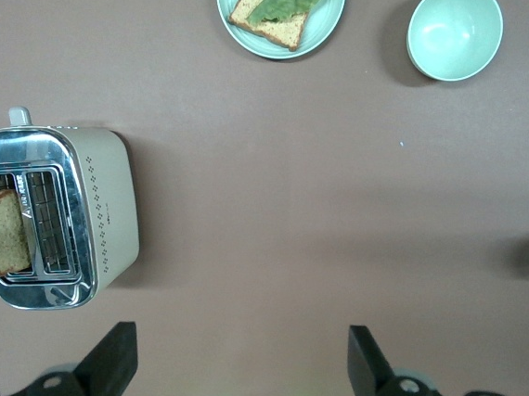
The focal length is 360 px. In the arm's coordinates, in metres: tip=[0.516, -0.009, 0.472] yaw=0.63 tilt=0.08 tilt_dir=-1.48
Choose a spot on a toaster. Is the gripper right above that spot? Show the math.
Toaster: at (53, 217)
Spot straight below the gripper: (271, 200)
Offset right in the image ~ -0.288 m
Offset up in the image ~ 0.004 m
Image right, in the arm's axes = (cos(yaw), sin(yaw)) = (cos(0.63), sin(0.63)) = (0.808, 0.589)
Image up, in the arm's axes = (-sin(yaw), cos(yaw)) = (-0.589, 0.808)
Move = offset right * image right + offset up * image up = -0.288 * (0.808, 0.589) + 0.004 * (-0.589, 0.808) = (-0.235, -0.166) m
Target = tip + move = (0.516, -0.009) + (-0.235, -0.166) = (0.281, -0.175) m
Distance to move = sqrt((-0.235)**2 + (-0.166)**2) = 0.288 m
Lined up (within 0.02 m)? 0.288 >= 0.02, so no
